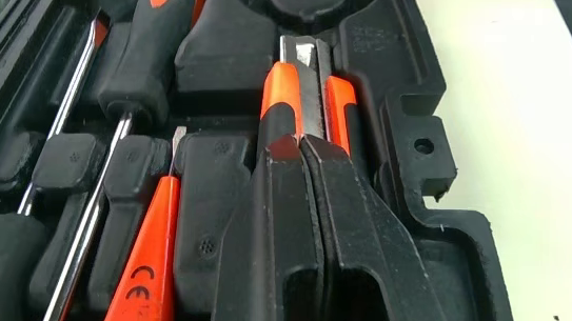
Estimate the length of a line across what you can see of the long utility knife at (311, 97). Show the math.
Real span ~ 2.9 cm
Edge pixels: (265, 91), (356, 104)
Span in the image = sqrt((356 - 265)**2 + (104 - 91)**2) = 92 px
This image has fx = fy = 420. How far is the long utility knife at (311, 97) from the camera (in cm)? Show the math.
Distance = focal length * real span / span in the image = 420 * 2.9 / 92 = 13.2 cm
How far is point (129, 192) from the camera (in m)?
0.112
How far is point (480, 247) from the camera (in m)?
0.092
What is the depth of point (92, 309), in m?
0.102
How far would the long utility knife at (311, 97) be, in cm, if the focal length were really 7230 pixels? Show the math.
Distance = focal length * real span / span in the image = 7230 * 2.9 / 92 = 227.9 cm
